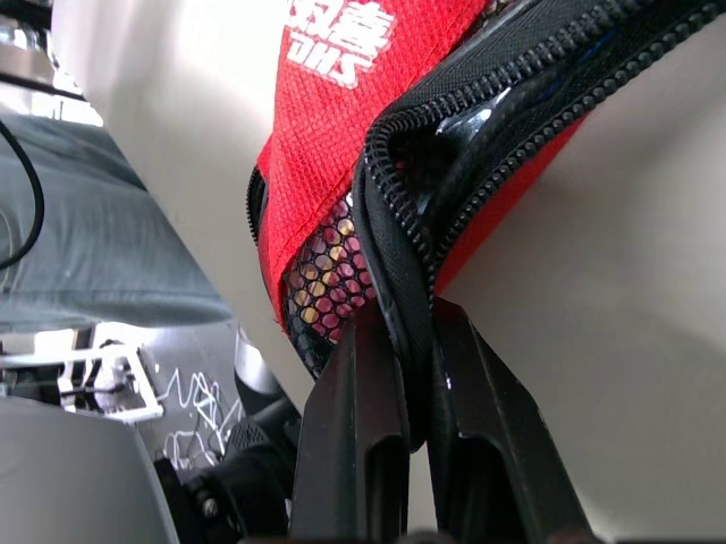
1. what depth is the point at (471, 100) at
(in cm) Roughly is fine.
about 7 centimetres
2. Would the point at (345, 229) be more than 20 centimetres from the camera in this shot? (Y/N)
N
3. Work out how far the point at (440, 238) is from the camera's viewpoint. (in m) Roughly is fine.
about 0.08 metres
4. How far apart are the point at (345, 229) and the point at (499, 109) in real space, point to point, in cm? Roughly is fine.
about 4 centimetres
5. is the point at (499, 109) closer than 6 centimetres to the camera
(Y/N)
N
